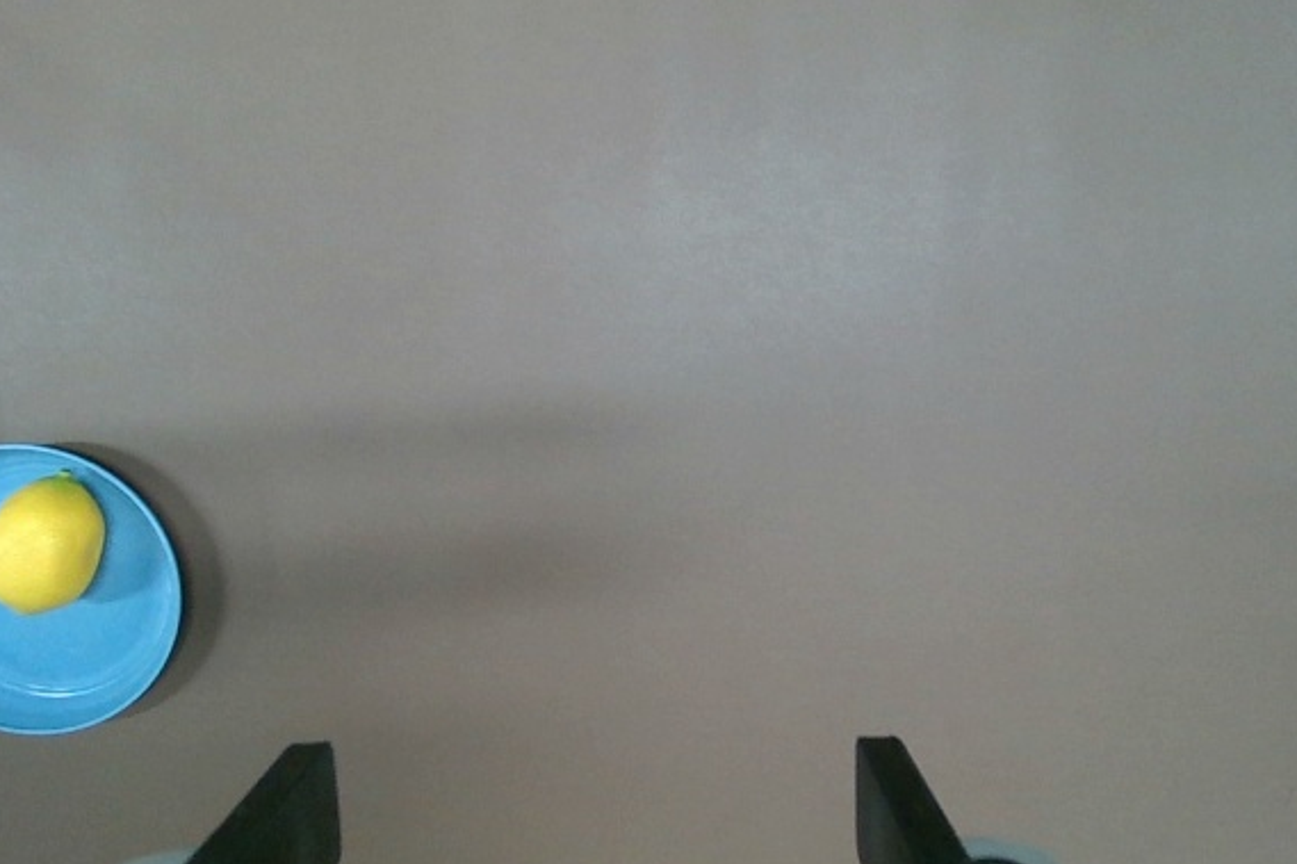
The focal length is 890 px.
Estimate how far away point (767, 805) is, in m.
0.637
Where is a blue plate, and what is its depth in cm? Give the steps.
Location: (55, 671)
Opposite edges: (52, 447), (52, 732)
Apparent size = 732 − 447 = 285 px
True size ≈ 19.5 cm
Depth = focal length × true size ÷ apparent size = 890 × 19.5 ÷ 285 = 60.9 cm
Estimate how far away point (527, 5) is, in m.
0.564
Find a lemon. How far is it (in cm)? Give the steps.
Location: (42, 550)
Opposite edges: (1, 504), (86, 590)
Apparent size = √((86 − 1)² + (590 − 504)²) = 121 px
True size ≈ 7.2 cm
Depth = focal length × true size ÷ apparent size = 890 × 7.2 ÷ 121 = 53.0 cm
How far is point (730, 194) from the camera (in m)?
0.582
